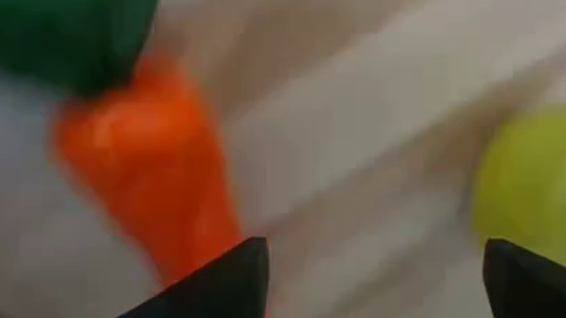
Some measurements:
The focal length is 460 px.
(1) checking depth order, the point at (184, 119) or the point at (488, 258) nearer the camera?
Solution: The point at (488, 258).
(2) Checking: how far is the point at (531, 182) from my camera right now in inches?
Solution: Approx. 5.9 inches.
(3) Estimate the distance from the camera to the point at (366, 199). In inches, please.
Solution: Approx. 8.0 inches.
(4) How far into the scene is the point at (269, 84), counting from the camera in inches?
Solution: Approx. 6.6 inches.
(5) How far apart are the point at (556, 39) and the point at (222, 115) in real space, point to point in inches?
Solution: Approx. 5.5 inches.
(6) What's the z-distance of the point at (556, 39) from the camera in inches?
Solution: Approx. 7.0 inches.
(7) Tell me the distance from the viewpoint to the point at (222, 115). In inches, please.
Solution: Approx. 6.7 inches.
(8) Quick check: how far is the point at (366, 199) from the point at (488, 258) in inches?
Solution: Approx. 4.1 inches.
